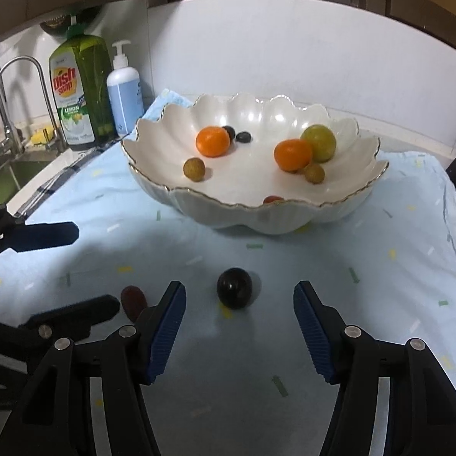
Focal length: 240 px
- If you extend the line from the green fruit located at (x=318, y=134) through the dark berry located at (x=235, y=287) beyond the dark berry, does it keep heading right or left horizontally?
- left
- In the camera's image, would moving the green fruit located at (x=318, y=134) straight to the right head it toward the dark berry?
- no
- If a flash went off at the camera, which object would its light reach first, the dark berry or the green fruit located at (x=318, y=134)?
- the dark berry
